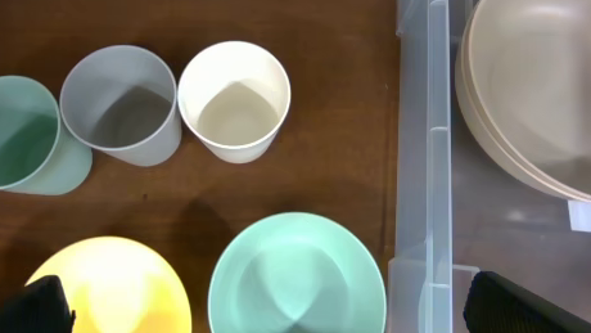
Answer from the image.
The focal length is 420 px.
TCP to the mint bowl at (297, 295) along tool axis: 171 mm
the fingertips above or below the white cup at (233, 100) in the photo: below
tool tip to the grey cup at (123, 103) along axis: 256 mm
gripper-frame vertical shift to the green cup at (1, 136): 58 mm down
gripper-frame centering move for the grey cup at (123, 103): 123 mm left, 46 mm down
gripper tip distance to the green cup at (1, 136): 303 mm
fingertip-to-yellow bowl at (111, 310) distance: 268 mm
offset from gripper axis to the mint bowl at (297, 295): 20 mm right, 173 mm down
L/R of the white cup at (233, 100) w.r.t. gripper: left
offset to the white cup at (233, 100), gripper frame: 34 mm left, 48 mm down, 268 mm forward
